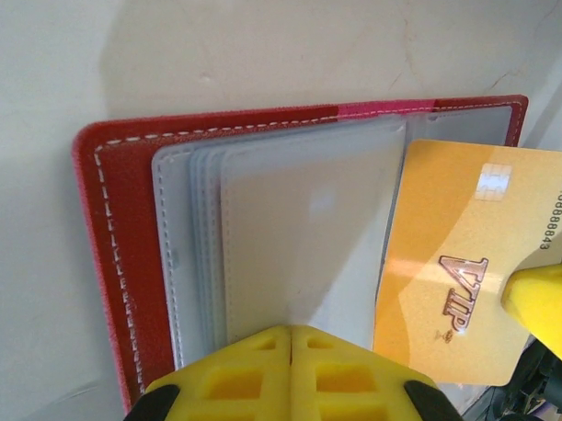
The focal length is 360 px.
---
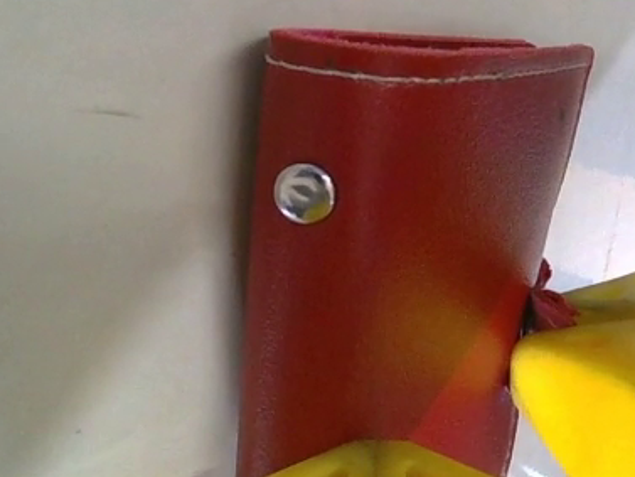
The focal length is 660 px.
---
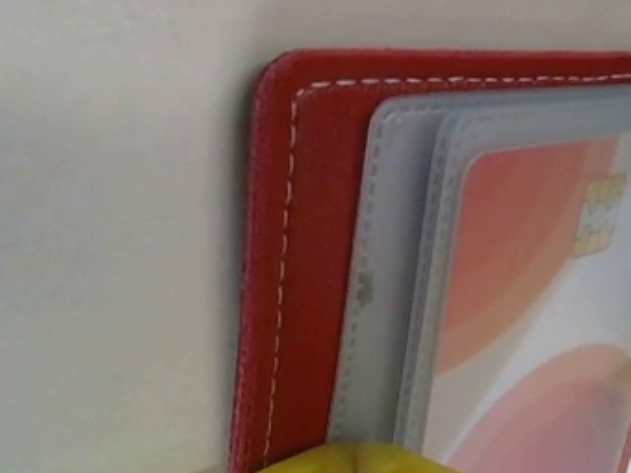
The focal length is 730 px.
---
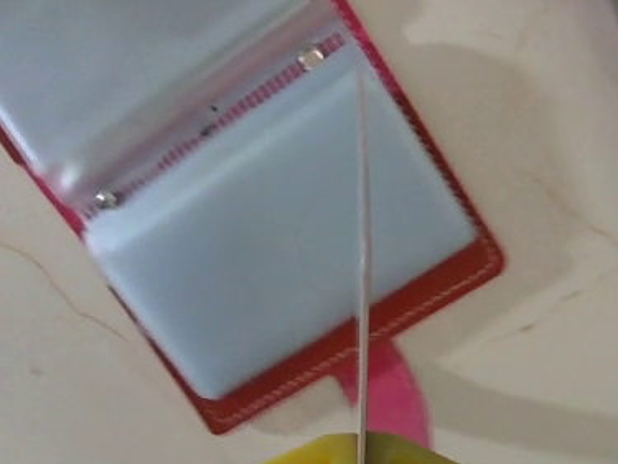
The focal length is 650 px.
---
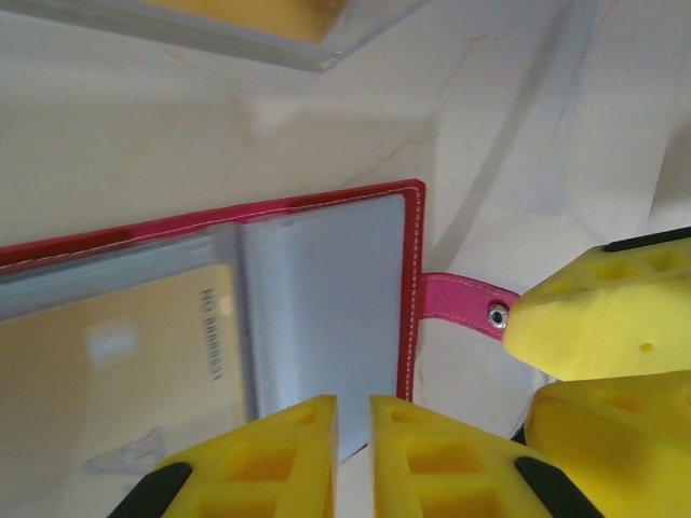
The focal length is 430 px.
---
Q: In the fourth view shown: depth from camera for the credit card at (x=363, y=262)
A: 17.7 cm
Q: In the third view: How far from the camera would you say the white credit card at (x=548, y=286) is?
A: 10.1 cm
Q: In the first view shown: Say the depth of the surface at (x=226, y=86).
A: 7.3 cm
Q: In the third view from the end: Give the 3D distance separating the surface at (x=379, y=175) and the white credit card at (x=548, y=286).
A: 3.6 cm
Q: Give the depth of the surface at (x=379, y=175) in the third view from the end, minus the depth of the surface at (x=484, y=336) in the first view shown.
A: -4.3 cm
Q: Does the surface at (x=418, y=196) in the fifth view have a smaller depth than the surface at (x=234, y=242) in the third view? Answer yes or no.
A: No
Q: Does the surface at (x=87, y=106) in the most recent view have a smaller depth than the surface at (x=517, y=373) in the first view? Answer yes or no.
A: Yes
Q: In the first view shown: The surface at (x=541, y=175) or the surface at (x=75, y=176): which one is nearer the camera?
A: The surface at (x=75, y=176)
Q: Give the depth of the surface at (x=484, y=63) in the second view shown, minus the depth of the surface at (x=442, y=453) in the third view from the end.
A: -2.1 cm
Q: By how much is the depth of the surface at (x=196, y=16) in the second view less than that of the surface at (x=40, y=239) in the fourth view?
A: 13.3 cm
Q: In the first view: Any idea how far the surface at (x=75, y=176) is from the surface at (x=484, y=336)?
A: 13.0 cm
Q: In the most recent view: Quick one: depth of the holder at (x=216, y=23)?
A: 9.4 cm
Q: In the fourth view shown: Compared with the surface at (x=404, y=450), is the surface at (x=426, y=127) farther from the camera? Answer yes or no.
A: Yes
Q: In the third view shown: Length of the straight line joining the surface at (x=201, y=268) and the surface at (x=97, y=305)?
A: 1.1 cm
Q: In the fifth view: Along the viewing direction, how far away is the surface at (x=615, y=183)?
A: 34.9 cm
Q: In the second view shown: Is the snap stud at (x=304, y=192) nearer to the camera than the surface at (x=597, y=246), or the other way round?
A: The snap stud at (x=304, y=192)
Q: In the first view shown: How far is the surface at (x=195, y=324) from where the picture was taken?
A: 8.1 cm
